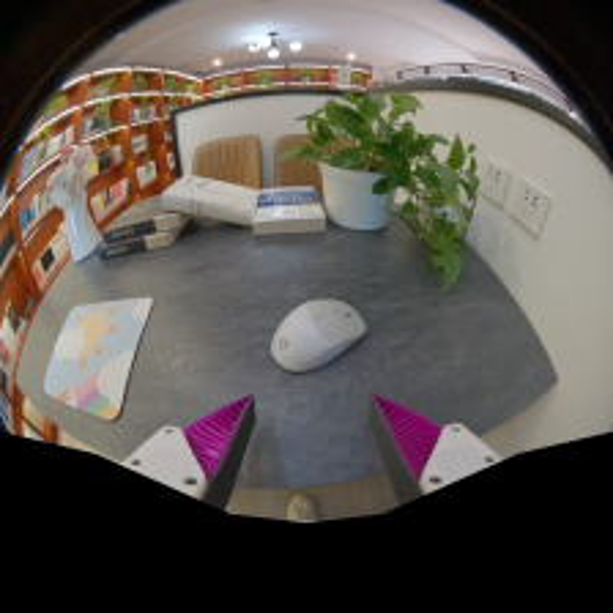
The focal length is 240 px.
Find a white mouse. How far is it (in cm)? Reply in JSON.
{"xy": [316, 332], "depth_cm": 23.4}
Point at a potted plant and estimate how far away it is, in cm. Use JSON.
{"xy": [368, 149], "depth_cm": 30.5}
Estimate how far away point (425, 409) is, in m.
0.206
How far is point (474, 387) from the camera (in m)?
0.216
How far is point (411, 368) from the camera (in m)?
0.242
